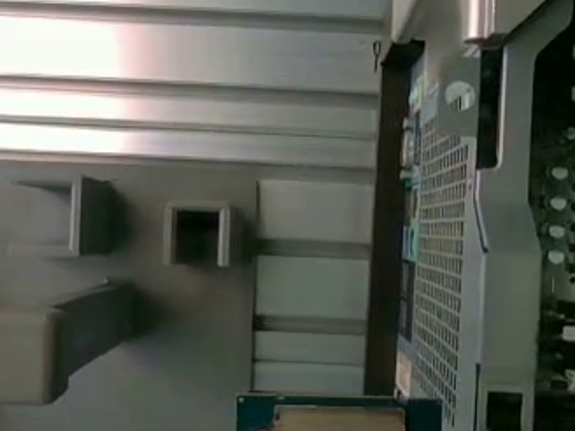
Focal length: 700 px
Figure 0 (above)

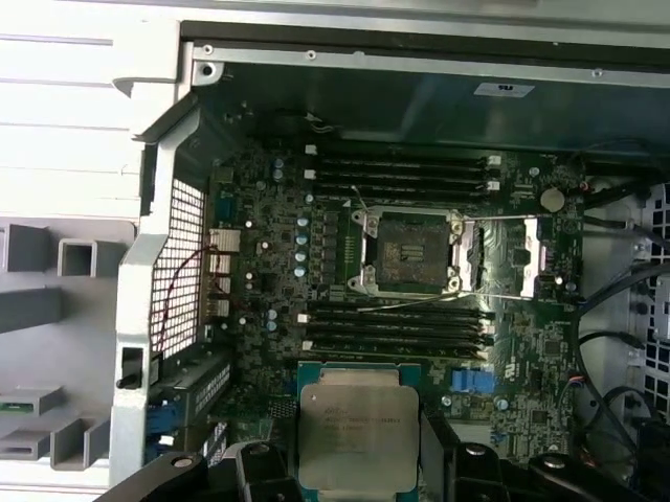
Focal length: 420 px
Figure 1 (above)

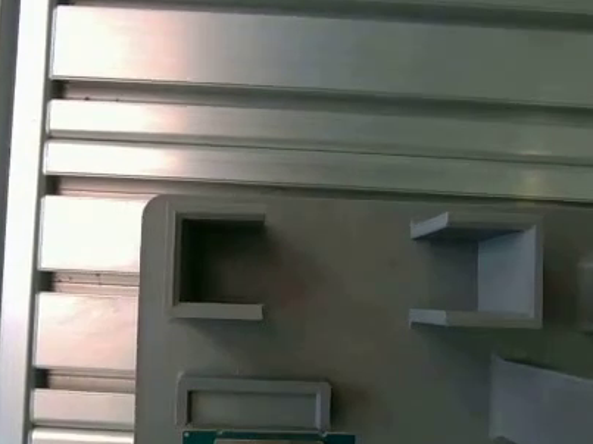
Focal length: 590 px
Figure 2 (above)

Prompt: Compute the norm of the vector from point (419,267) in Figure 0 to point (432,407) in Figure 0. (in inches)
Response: 5.3

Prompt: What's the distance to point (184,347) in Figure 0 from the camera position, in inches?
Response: 14.2

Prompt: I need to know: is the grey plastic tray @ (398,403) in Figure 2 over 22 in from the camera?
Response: nope

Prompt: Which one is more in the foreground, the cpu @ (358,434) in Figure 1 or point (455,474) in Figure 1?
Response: point (455,474) in Figure 1

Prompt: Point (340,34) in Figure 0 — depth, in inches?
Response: 14.5

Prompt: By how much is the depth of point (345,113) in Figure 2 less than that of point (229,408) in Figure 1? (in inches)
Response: 1.7

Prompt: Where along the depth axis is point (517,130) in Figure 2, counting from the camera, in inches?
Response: 10.2

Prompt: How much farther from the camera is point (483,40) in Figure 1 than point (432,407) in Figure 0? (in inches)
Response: 1.1

